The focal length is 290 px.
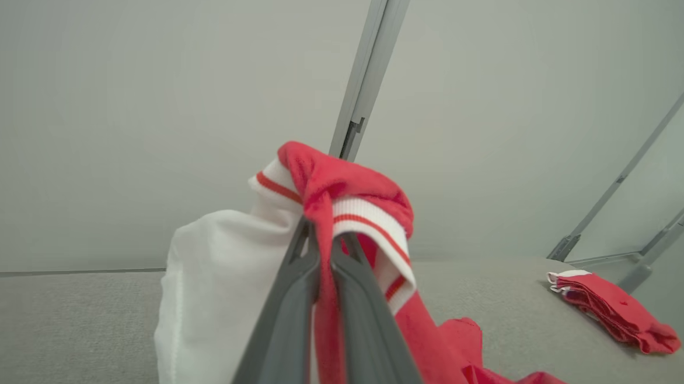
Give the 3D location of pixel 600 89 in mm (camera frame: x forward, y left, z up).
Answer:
(767, -694, 277)

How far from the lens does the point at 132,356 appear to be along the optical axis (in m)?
0.228

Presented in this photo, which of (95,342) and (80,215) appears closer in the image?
(95,342)

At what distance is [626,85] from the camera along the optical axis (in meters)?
0.787

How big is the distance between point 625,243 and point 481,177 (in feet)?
3.147

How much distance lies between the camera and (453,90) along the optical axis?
2.122ft

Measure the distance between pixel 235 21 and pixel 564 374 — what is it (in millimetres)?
671

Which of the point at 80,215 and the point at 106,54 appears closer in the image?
the point at 106,54

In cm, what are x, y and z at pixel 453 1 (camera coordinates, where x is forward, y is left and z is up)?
(54.4, -21.1, 36.1)

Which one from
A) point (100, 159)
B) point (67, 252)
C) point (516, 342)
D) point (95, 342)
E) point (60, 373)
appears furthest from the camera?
point (67, 252)

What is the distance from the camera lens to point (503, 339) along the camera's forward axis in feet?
1.163

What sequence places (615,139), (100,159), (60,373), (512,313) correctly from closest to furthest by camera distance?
(60,373)
(512,313)
(100,159)
(615,139)

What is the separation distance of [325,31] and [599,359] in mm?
644

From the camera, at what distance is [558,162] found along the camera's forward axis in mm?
876

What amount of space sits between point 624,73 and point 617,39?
0.120 metres

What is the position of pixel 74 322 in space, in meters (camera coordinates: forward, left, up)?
(0.240, 0.245, -0.120)

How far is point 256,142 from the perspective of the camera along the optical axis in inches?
22.57

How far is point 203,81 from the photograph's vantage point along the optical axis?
48.4 cm

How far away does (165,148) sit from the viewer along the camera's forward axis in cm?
52.3

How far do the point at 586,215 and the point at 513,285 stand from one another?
857 millimetres

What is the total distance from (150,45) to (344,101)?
345 millimetres

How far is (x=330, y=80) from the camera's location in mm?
554
